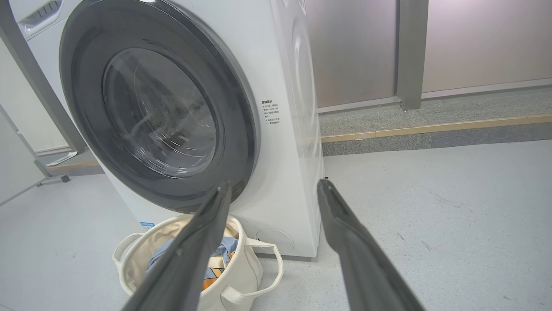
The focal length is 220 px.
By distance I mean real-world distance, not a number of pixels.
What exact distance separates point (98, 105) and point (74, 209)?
118.3cm

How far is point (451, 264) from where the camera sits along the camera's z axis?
560 millimetres

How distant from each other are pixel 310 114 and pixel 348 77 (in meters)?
0.769

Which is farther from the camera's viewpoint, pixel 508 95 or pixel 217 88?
pixel 508 95

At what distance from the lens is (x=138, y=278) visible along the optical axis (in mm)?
503

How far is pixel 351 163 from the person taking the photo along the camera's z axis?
1078mm

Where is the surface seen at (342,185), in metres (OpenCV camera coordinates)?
(0.289, 0.134, 0.933)

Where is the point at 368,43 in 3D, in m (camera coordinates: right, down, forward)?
(0.504, -0.614, 1.165)

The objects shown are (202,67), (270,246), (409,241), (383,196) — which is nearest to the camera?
(202,67)

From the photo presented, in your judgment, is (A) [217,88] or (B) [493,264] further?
(B) [493,264]

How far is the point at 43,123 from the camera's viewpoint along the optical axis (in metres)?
1.855

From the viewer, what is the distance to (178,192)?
0.554 meters

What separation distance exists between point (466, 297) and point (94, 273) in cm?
119.8

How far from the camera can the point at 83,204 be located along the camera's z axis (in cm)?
130.1

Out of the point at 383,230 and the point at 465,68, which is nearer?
the point at 383,230

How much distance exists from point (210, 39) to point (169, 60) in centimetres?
12.3

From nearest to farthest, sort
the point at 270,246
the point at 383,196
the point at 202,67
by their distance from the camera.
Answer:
the point at 202,67 → the point at 270,246 → the point at 383,196

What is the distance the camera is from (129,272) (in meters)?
0.495

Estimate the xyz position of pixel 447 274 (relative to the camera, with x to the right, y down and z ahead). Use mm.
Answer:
(447, 310, 540)

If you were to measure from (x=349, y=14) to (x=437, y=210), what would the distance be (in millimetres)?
1019

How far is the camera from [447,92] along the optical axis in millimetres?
1163

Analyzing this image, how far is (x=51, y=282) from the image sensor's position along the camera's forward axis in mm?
774

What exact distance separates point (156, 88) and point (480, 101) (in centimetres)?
151.0
